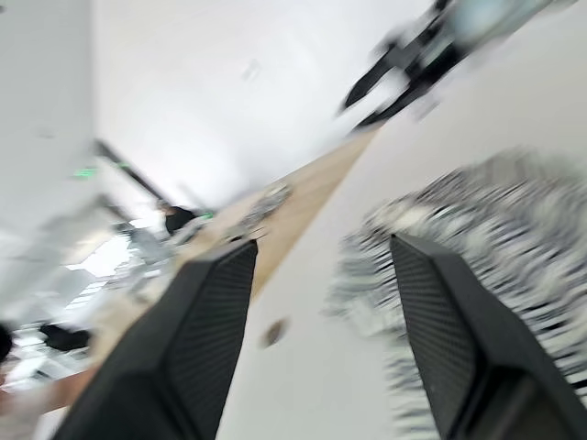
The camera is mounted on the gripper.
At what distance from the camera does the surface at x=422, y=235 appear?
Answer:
That's 31.1 cm.
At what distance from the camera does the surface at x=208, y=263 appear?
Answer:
That's 7.1 cm.
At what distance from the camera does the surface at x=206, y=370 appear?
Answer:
That's 6.6 cm.
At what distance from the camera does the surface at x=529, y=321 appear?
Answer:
That's 19.3 cm.
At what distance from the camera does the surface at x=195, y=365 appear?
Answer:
That's 6.2 cm.
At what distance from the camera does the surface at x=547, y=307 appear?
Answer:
That's 19.3 cm.
